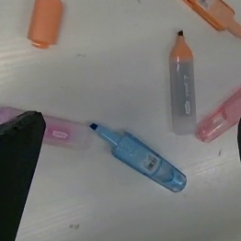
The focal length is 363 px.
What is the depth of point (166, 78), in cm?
36.3
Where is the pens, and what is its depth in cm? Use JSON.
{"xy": [180, 84], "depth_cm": 35.8}
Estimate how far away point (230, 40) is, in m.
0.386
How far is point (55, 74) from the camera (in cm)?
32.9
